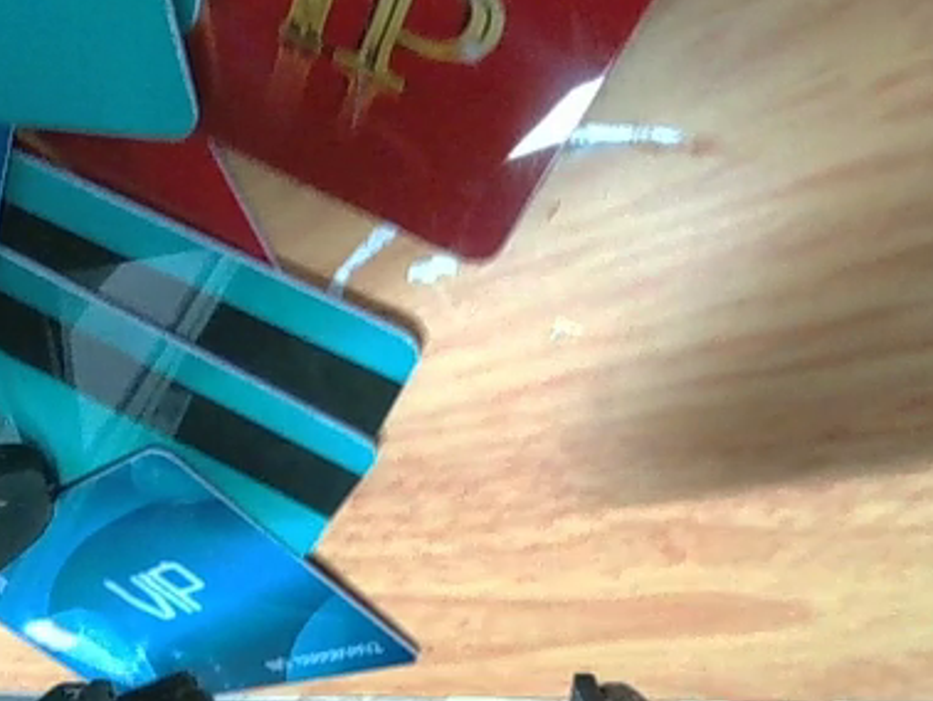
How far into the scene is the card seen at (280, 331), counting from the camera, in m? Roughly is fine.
I'd say 0.10 m.
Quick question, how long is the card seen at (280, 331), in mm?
Somewhere around 47 mm.
